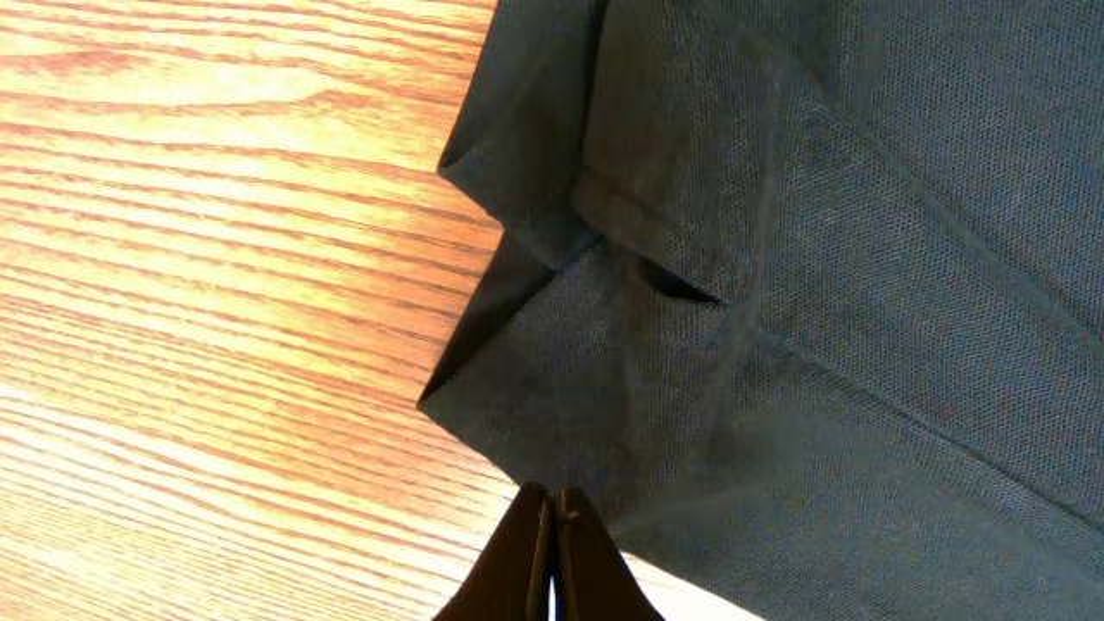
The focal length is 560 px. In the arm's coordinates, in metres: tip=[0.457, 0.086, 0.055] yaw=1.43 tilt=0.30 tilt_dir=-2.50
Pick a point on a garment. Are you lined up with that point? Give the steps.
Garment: pixel (777, 347)
Spot straight below the gripper: (597, 383)
Offset right in the image ≈ 0.044 m
Offset up in the image ≈ 0.014 m
Image right, in the arm's axes = (cos(yaw), sin(yaw)) = (cos(1.43), sin(1.43)) = (0.140, 0.990)
Image up, in the arm's axes = (-sin(yaw), cos(yaw)) = (-0.990, 0.140)
Move = offset right × image right + offset up × image up = 0.044 × (0.140, 0.990) + 0.014 × (-0.990, 0.140) = (-0.008, 0.046) m
Target = tip + move = (0.457, 0.086) + (-0.008, 0.046) = (0.449, 0.132) m
Length of the move = √((-0.008)² + 0.046²) = 0.047 m
Lined up (within 0.02 m)? 0.047 ≥ 0.02, so no
